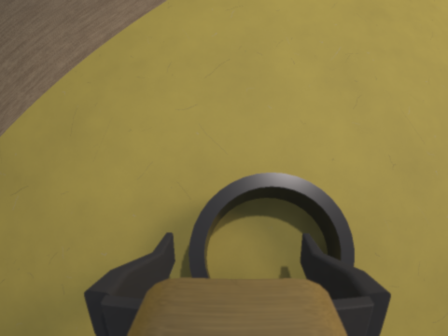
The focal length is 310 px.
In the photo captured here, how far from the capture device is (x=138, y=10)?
152.0 cm

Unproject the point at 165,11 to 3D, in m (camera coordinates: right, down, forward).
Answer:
(-0.056, -0.146, 0.263)

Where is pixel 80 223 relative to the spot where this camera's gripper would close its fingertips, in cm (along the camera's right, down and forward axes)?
(-10.3, -0.7, 2.7)

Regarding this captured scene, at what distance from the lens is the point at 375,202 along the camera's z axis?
0.20 metres

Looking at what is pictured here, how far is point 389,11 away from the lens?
272 millimetres

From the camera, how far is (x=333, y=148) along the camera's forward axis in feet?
0.69

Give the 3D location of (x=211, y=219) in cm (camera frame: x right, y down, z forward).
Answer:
(-0.7, 2.8, 16.9)

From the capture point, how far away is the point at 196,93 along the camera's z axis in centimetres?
22.8

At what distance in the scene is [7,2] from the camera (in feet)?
5.41

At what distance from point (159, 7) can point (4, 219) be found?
0.23 metres

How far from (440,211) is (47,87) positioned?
1.61m

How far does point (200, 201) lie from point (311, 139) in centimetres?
8.9

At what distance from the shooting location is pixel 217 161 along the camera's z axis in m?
0.21

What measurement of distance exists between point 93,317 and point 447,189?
0.813 feet

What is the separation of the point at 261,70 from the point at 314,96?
0.151ft

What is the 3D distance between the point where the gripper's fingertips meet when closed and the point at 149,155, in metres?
0.09

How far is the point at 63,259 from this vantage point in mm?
182

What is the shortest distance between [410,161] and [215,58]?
17.4 centimetres

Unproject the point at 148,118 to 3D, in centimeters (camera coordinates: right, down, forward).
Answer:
(-5.5, -3.5, 21.9)

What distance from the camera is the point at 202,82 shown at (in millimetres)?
231
